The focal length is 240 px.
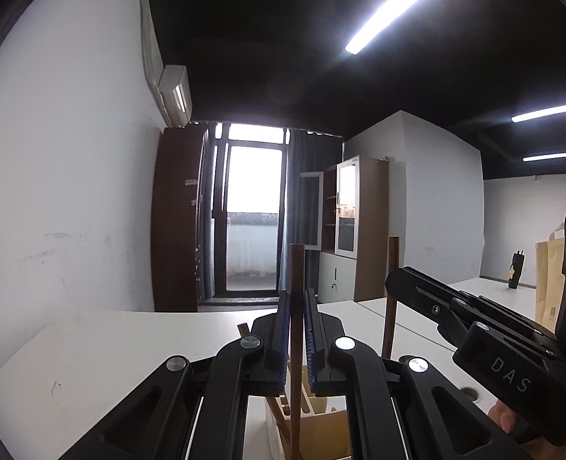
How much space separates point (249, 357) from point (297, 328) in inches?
1.75

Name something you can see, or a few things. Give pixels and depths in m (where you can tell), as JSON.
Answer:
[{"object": "brown paper bag", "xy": [547, 286]}, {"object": "upright brown wooden stick", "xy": [297, 270], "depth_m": 0.122}, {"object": "white table", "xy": [99, 348]}, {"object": "cream slotted utensil holder", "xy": [315, 444]}]

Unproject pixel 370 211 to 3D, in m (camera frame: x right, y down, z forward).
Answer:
(0.870, -0.191, 2.258)

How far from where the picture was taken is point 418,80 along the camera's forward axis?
1.908 meters

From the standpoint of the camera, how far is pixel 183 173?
76.54 inches

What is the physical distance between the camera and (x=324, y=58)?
6.250ft

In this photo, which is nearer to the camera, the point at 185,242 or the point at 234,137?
the point at 185,242

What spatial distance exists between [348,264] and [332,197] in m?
0.851

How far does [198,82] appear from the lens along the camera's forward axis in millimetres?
2179

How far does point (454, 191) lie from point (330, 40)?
212.3cm

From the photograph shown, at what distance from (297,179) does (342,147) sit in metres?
0.868

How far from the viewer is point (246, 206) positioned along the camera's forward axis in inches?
125.51

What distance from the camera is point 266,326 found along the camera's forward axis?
99 millimetres

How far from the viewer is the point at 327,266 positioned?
2.801 metres

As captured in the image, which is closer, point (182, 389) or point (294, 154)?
point (182, 389)

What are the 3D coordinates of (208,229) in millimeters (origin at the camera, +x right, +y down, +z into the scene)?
(-957, -10, 2958)

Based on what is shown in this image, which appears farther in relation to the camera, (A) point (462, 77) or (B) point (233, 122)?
(B) point (233, 122)

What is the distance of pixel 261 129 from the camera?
10.486 ft
